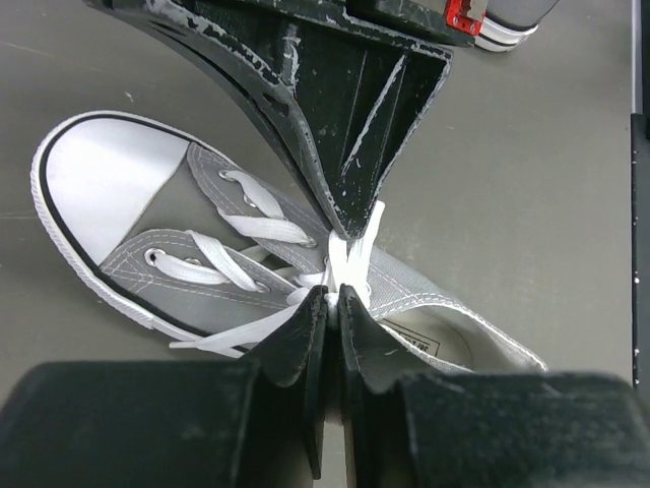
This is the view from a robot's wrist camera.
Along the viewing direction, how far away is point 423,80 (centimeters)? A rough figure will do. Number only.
14
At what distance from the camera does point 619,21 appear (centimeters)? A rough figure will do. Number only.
37
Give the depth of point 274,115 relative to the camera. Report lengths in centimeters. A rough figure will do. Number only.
12
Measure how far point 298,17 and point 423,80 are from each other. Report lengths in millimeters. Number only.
57
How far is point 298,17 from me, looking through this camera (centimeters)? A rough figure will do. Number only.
10
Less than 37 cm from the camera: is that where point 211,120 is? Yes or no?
yes
